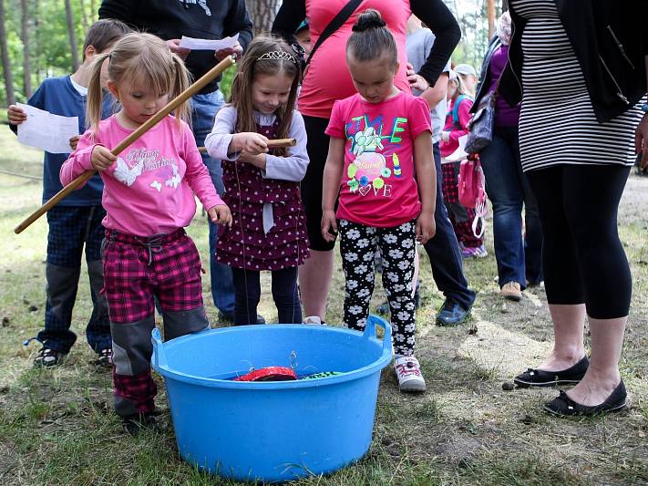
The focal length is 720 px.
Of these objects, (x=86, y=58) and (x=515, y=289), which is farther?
(x=515, y=289)

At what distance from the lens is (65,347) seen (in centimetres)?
322

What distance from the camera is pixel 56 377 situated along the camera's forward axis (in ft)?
9.85

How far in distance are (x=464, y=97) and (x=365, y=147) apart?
3.60 meters

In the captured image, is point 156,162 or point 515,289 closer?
point 156,162

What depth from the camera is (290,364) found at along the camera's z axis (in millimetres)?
2590

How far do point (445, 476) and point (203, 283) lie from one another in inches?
123

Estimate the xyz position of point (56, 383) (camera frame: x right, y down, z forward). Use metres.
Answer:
(-1.10, 0.58, 2.94)

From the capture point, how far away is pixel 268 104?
107 inches

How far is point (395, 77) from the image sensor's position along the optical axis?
114 inches

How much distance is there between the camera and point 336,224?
9.65 feet

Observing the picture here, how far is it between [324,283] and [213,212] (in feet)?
3.26

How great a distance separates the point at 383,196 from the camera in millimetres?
2769

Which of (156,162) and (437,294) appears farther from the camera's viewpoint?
(437,294)

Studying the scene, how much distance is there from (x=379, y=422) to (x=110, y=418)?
3.10ft

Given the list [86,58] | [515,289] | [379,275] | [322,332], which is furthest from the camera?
[379,275]

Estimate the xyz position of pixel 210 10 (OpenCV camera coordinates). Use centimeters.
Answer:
(-57, -116, 360)

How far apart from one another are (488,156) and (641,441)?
241cm

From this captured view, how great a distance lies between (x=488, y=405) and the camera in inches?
104

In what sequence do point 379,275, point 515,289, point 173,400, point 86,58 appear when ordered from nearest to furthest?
point 173,400, point 86,58, point 515,289, point 379,275

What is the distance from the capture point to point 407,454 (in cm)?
222

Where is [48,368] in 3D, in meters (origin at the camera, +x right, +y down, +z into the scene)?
(-1.19, 0.55, 3.11)

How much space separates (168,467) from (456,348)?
1.65m
